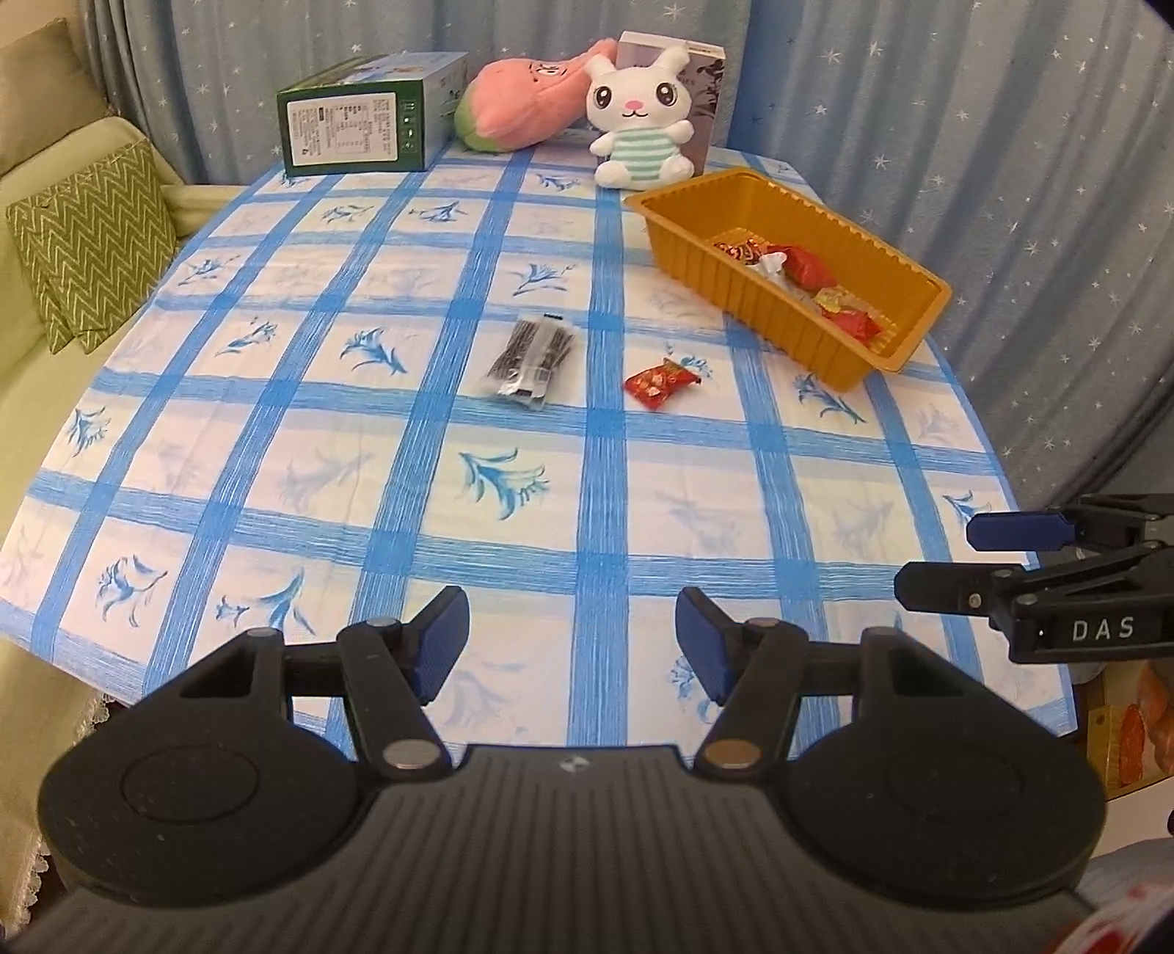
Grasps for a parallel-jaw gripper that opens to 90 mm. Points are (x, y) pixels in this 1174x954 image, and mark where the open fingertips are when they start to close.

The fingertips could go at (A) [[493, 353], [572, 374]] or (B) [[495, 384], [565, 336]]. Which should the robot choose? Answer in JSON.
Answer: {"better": "A", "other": "too_narrow"}

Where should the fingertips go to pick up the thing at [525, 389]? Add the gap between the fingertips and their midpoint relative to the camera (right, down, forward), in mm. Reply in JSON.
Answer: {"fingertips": [[494, 353], [572, 373]], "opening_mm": 59, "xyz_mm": [-30, -73, 390]}

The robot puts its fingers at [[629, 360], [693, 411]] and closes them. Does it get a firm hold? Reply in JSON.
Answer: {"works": true}

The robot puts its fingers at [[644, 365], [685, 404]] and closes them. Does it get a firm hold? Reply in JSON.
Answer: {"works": true}

